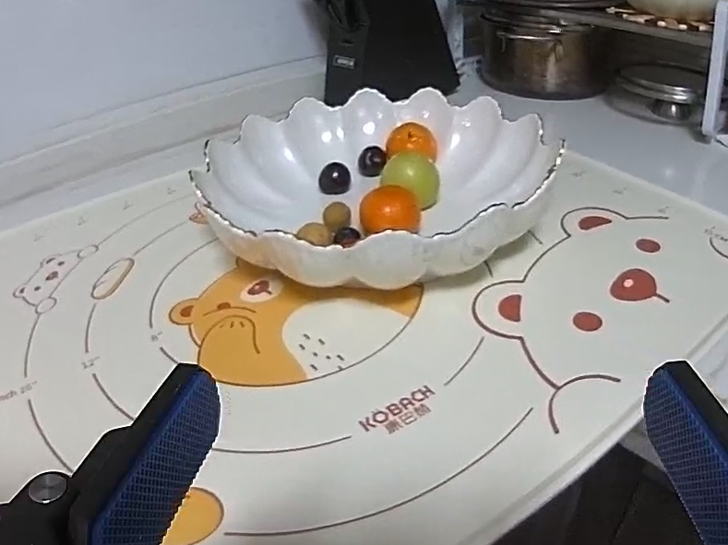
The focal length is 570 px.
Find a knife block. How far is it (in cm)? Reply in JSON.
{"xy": [399, 53], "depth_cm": 68.9}
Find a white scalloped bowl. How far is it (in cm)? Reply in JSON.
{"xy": [256, 185], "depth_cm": 47.7}
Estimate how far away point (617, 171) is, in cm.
54.9
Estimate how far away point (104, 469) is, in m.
0.072
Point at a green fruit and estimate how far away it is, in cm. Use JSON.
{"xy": [410, 169], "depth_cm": 45.2}
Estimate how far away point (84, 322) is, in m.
0.350
